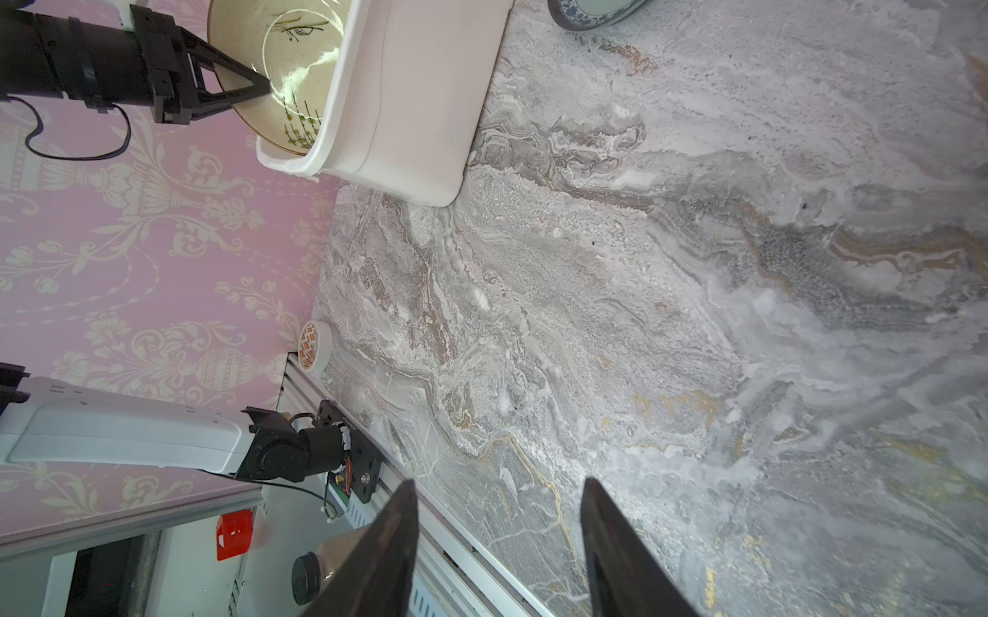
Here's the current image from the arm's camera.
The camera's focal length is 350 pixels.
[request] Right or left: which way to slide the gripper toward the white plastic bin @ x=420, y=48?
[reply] Left.
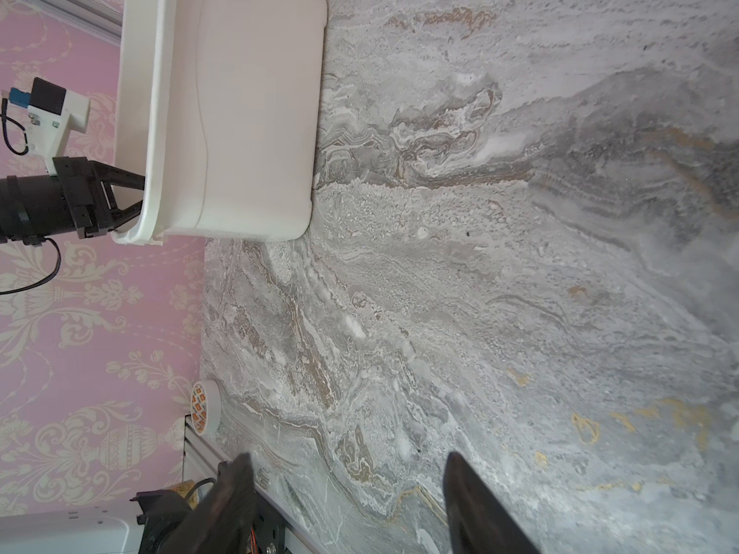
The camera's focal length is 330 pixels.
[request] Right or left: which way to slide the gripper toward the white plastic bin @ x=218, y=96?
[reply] Left.
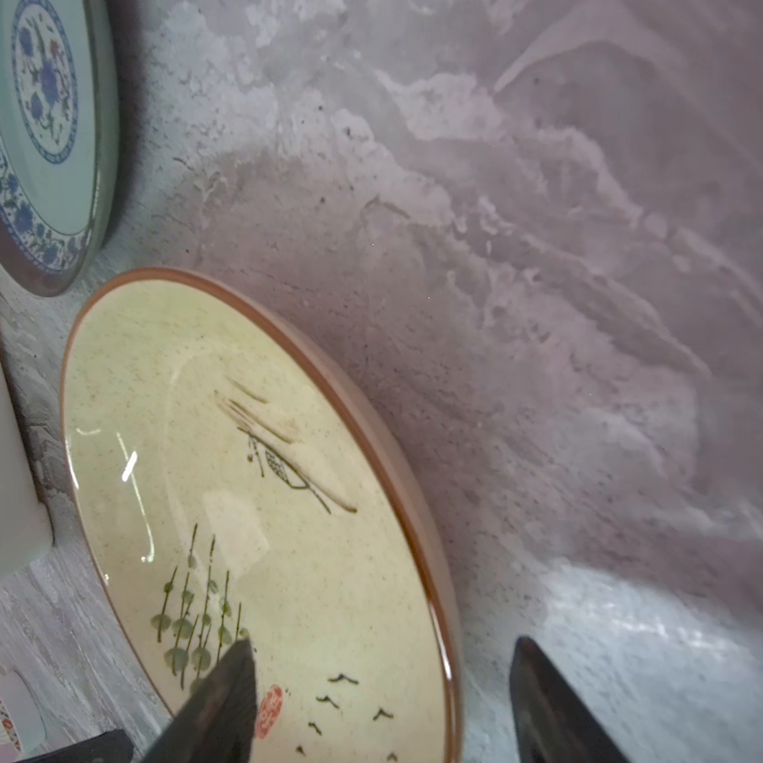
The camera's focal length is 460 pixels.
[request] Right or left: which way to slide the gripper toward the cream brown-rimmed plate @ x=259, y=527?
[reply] Left.
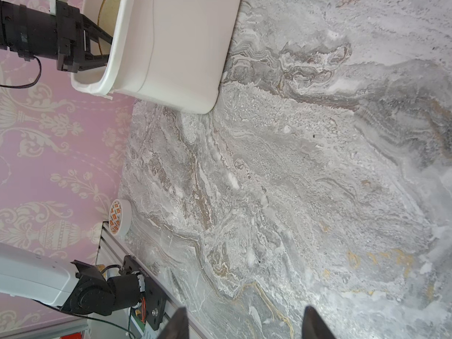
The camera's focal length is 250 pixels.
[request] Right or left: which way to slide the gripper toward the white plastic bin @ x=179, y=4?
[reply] Left.
